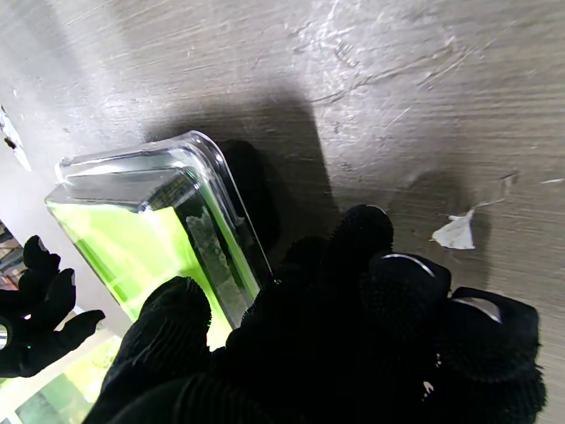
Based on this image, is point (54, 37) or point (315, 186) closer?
point (315, 186)

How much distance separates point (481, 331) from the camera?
0.080m

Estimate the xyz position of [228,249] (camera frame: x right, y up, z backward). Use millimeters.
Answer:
(-25, -18, -147)

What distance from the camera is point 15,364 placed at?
20.0 cm

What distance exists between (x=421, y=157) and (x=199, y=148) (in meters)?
0.085

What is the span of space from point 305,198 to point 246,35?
0.065 metres

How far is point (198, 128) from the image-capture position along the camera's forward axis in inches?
6.14

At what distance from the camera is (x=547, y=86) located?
7.7 centimetres

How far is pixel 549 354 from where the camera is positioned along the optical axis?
0.114 metres

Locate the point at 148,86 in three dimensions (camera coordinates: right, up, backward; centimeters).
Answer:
(-6.7, 6.2, -16.0)

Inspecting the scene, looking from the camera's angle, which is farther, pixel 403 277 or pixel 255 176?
pixel 255 176

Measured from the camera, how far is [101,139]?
22.1cm

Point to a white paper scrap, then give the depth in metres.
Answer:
(454, 232), 0.110 metres

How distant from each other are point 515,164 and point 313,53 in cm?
6.7

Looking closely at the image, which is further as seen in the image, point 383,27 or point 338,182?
point 338,182

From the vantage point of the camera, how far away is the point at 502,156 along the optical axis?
90 mm

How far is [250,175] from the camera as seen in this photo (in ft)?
0.502

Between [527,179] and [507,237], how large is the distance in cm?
2.0
